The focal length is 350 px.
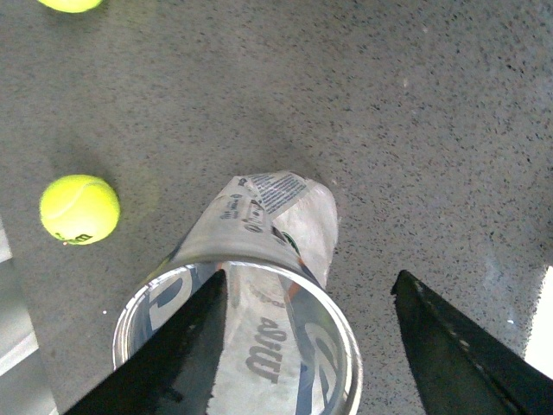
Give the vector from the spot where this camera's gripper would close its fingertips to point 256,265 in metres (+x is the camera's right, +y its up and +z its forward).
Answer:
(-0.015, 0.005, 0.003)

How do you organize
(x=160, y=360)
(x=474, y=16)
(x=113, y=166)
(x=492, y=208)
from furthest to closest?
(x=113, y=166) → (x=492, y=208) → (x=474, y=16) → (x=160, y=360)

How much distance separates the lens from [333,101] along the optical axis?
0.27m

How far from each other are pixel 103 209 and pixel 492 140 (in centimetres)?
32.5

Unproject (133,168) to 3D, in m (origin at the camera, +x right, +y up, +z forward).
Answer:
(-0.141, 0.044, 0.339)

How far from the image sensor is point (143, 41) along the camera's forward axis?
0.972 ft

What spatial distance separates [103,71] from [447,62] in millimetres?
292

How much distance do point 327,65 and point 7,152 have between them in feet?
1.21

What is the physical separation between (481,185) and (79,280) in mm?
433

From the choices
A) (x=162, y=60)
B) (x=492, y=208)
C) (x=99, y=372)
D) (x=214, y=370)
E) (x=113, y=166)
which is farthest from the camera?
(x=99, y=372)

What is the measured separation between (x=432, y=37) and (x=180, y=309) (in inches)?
9.62

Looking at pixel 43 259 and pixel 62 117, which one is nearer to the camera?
pixel 62 117

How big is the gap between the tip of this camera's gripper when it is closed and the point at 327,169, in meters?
0.19

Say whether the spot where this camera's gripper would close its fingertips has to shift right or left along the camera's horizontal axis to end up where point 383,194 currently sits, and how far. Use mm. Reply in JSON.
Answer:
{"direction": "right", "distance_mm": 76}

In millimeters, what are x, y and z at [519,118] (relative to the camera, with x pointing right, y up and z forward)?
(165, 63, 231)

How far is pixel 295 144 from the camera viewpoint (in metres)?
0.28

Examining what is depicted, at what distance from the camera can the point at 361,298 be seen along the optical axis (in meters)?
0.30

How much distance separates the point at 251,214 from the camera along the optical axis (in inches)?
5.73

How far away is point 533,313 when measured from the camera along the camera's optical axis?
0.27 meters

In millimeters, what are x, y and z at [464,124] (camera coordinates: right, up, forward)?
(133, 62, 241)

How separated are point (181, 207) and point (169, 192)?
0.70 inches

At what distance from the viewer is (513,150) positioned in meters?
0.24

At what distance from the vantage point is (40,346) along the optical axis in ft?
1.57

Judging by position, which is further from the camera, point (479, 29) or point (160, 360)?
point (479, 29)

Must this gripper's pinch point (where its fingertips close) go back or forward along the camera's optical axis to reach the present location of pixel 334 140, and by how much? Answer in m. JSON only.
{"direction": "forward", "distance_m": 0.171}

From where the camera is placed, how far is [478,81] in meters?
0.23

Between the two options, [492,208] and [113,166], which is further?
[113,166]
